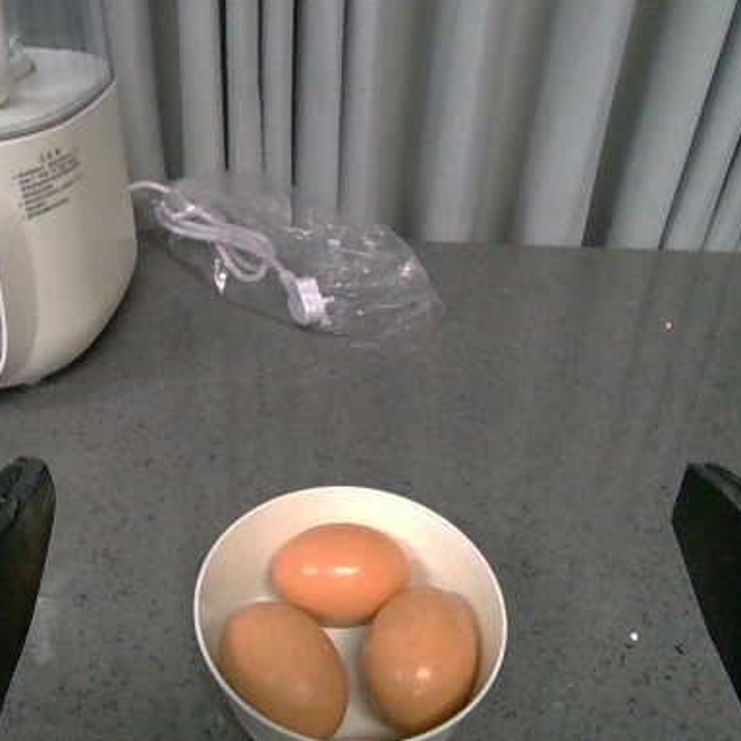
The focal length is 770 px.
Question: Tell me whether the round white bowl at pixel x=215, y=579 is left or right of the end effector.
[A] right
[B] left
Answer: [B]

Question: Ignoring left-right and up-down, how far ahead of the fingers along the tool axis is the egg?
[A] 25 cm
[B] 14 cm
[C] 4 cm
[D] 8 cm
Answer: [B]

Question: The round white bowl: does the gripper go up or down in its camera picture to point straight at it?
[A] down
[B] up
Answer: [A]

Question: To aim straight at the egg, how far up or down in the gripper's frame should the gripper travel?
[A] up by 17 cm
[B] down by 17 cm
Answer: [B]

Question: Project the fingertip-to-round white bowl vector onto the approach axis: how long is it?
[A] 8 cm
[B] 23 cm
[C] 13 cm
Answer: [C]

